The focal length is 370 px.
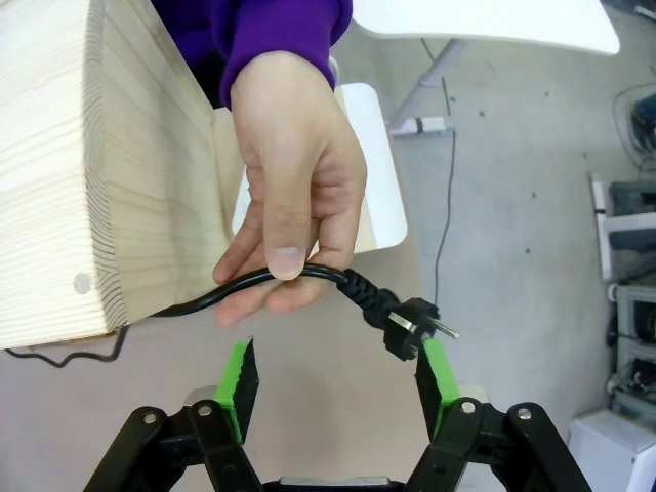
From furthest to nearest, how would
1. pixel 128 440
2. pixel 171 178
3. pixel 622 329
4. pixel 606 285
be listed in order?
pixel 606 285
pixel 622 329
pixel 171 178
pixel 128 440

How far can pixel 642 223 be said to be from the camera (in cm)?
117.0

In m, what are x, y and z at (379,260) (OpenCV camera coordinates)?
(0.065, 0.007, 0.470)

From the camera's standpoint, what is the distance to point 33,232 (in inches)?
4.50

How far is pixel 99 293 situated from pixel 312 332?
361mm

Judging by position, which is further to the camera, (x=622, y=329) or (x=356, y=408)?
(x=622, y=329)

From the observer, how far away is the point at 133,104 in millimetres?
171

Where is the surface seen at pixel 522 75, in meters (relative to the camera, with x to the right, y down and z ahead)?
(0.906, -0.840, 1.434)

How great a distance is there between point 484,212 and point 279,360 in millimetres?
1228

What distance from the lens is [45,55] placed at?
0.370 feet

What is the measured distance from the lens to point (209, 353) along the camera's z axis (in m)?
0.45

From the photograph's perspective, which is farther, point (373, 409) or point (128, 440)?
point (373, 409)

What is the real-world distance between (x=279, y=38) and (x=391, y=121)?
3.958ft

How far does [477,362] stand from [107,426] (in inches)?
53.98

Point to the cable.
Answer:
(308,272)

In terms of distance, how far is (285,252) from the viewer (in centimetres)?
16.9

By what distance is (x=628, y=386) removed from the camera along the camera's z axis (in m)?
1.29

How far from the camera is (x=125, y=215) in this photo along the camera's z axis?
0.495 feet
